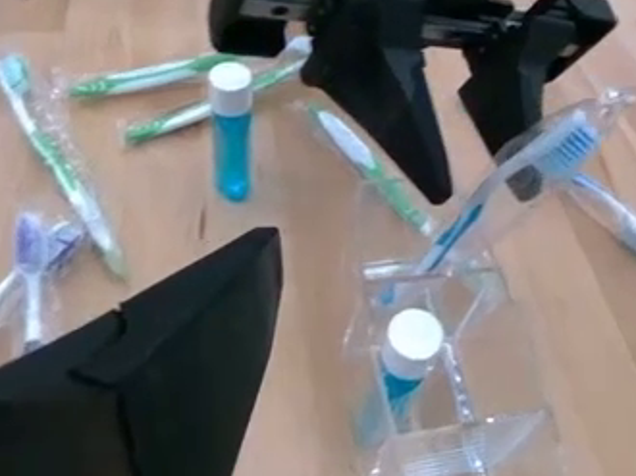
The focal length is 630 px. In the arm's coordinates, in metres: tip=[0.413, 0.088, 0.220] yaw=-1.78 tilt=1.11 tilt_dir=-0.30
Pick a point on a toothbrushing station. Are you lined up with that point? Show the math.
Toothbrushing station: at (426, 421)
Going straight down, the gripper lands: below the image
Offset right in the image ≈ 0.038 m
Offset up in the image ≈ 0.055 m
Image right, in the arm's axes = (cos(yaw), sin(yaw)) = (cos(-1.78), sin(-1.78)) = (-0.208, -0.978)
Image up, in the arm's axes = (-sin(yaw), cos(yaw)) = (0.978, -0.208)
Move = offset right · image right + offset up · image up = 0.038 · (-0.208, -0.978) + 0.055 · (0.978, -0.208) = (0.046, -0.049) m
Goal = tip + move = (0.413, 0.088) + (0.046, -0.049) = (0.459, 0.039) m
Distance to move = √(0.046² + (-0.049)²) = 0.067 m
Lined up (within 0.02 m)? 0.067 ≥ 0.02, so no
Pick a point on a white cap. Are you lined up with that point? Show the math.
White cap: at (411, 355)
Going straight down, the gripper lands: below the image
Offset right in the image ≈ 0.014 m
Offset up in the image ≈ 0.046 m
Image right, in the arm's axes = (cos(yaw), sin(yaw)) = (cos(-1.78), sin(-1.78)) = (-0.208, -0.978)
Image up, in the arm's axes = (-sin(yaw), cos(yaw)) = (0.978, -0.208)
Move = offset right · image right + offset up · image up = 0.014 · (-0.208, -0.978) + 0.046 · (0.978, -0.208) = (0.042, -0.023) m
Goal = tip + move = (0.413, 0.088) + (0.042, -0.023) = (0.455, 0.065) m
Distance to move = √(0.042² + (-0.023)²) = 0.048 m
Lined up (within 0.02 m)? 0.048 ≥ 0.02, so no
